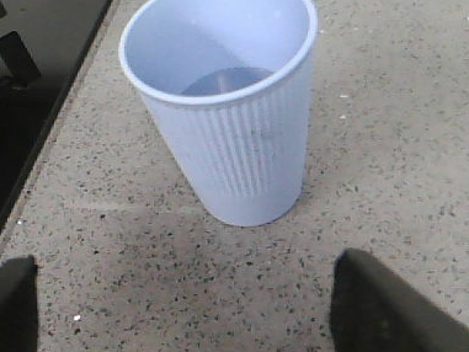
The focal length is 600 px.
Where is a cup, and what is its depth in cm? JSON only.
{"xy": [216, 53], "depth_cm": 29.1}
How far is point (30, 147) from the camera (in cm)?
37.1
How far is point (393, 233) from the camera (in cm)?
28.7
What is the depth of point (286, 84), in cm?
22.7
